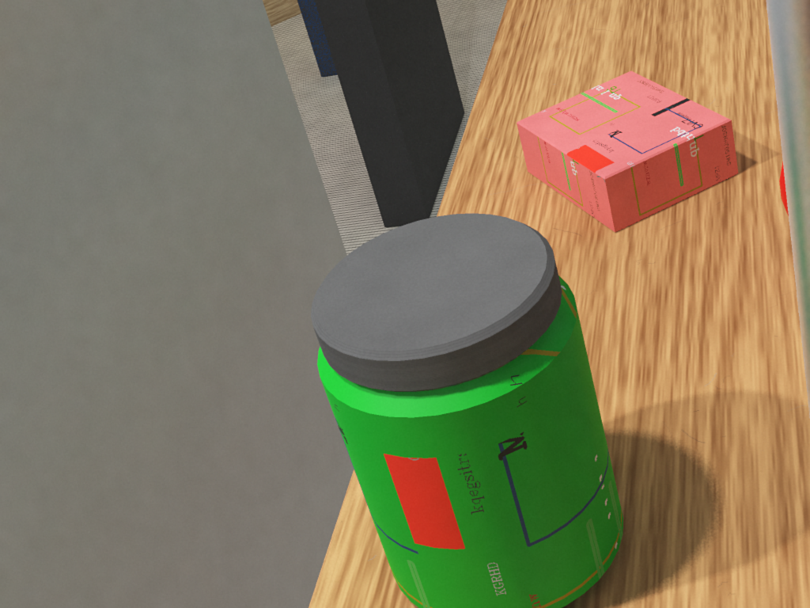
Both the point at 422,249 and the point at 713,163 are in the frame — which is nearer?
the point at 422,249

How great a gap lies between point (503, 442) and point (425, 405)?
2.6 centimetres

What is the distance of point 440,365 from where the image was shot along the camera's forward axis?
352 mm

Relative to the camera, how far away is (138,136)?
0.966 metres

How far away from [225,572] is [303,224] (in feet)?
1.264

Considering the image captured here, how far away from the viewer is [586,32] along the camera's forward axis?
79.2cm

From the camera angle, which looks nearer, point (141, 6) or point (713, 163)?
point (713, 163)

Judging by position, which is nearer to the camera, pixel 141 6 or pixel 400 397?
pixel 400 397

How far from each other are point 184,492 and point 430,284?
648 mm

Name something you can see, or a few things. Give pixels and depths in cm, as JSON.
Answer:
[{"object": "box", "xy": [628, 149], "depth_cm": 59.1}]

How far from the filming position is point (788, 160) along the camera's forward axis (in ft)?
1.138

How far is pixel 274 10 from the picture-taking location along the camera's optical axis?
372.7 cm

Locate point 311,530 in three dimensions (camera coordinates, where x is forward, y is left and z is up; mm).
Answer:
(1214, 90, -218)

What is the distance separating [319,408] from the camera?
1.265 meters

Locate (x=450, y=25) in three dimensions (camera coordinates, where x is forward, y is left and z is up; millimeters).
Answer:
(3383, -122, 747)

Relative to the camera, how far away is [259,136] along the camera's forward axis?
3.889 ft

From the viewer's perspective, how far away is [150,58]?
0.996 meters

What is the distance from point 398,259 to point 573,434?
0.076m
